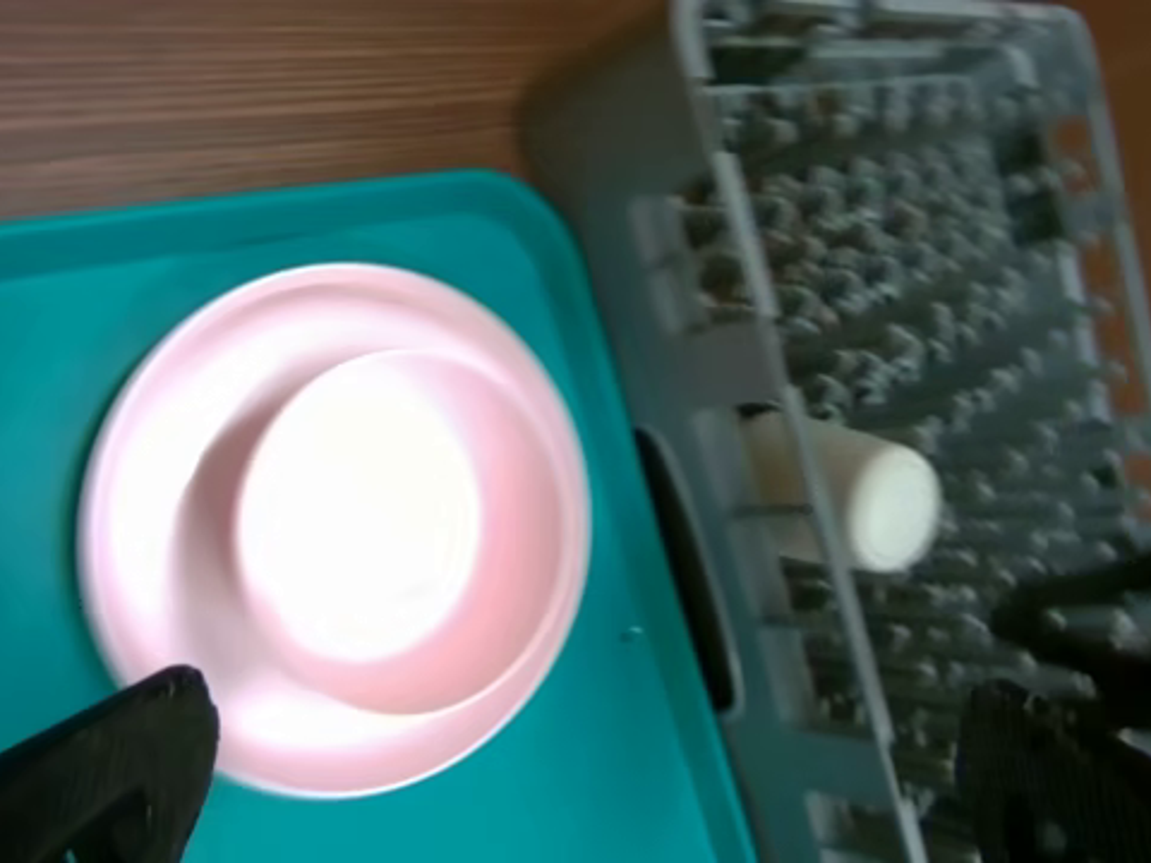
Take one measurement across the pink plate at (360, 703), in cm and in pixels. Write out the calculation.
Actual size ≈ 18.2 cm
Edges: (150, 355), (527, 696)
Apparent size = √((527 - 150)² + (696 - 355)²) = 508 px
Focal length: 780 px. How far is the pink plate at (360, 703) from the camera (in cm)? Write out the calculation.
Depth = focal length · actual size / apparent size = 780 · 18.2 / 508 = 27.9 cm
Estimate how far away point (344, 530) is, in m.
0.285
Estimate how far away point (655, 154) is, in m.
0.318
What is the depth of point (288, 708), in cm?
26.0
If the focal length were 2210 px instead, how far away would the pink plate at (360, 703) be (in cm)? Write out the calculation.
Depth = focal length · actual size / apparent size = 2210 · 18.2 / 508 = 79.2 cm
